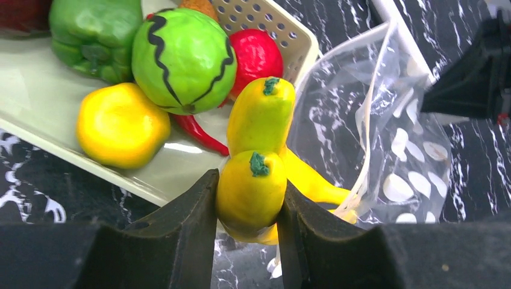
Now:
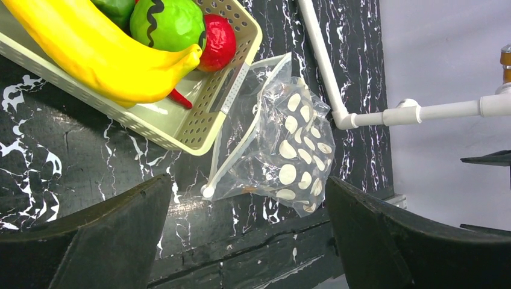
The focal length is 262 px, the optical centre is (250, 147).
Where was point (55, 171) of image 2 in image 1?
[57, 222]
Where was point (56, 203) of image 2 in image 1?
hidden
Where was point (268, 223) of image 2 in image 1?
hidden
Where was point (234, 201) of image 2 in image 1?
hidden
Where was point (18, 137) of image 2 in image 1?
[13, 184]
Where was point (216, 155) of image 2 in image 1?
hidden
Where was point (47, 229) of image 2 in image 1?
on the gripper
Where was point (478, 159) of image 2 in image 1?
out of view
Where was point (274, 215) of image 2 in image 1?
hidden
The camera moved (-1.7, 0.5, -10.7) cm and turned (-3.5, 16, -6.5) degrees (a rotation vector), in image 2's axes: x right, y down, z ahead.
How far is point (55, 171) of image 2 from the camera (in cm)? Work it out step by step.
Same point in image 1: (57, 222)
Lens distortion: small
Without the rotation = (57, 222) rotated by (3.5, -16, 6.5) degrees = (-95, 192)
Parallax in x = -95 - 55 = -150 px
Pixels from centre = -95 - 250 = -345 px
Depth = (focal length · move right - pixels from centre · move ahead) / parallax = (262 · (-1.7) - (-345) · (-10.7)) / (-150) = (-445.4 - 3691.5) / (-150) = -4136.9 / (-150) = 27.6 cm
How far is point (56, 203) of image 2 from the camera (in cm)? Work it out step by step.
Same point in image 1: hidden, so can't triangulate
Depth ≈ 27.7 cm
